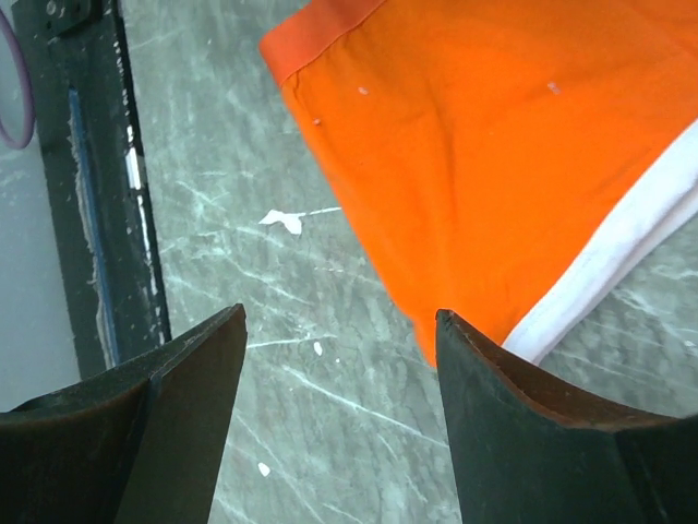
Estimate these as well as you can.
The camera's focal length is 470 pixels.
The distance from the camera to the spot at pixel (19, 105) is 42.5 centimeters.
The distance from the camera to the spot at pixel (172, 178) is 34.7 centimeters.
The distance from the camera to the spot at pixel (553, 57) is 20.3 centimeters.
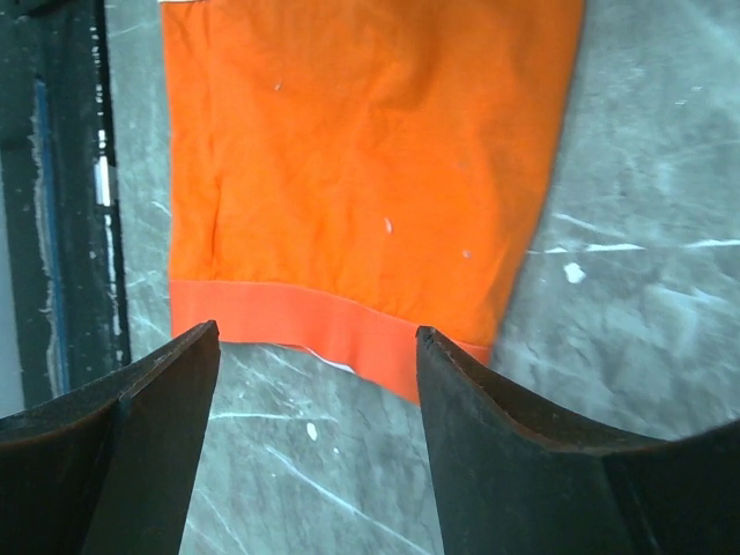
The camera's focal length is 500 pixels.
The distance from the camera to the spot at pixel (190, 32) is 24.5 centimeters.
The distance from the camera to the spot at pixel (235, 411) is 27.1 centimeters.
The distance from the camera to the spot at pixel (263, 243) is 23.5 centimeters.
